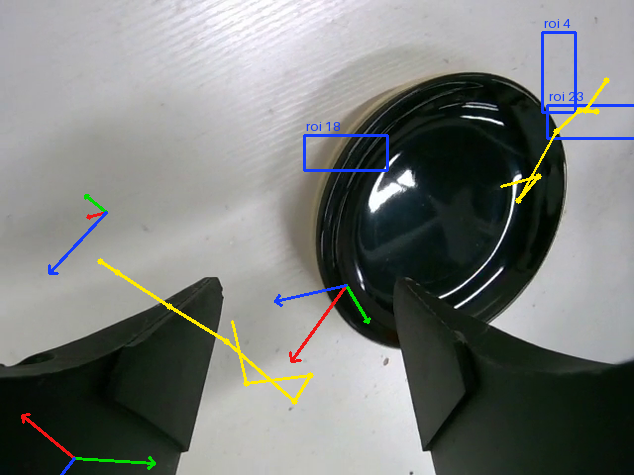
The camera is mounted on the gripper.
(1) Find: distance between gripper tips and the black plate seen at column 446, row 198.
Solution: 0.11 m.
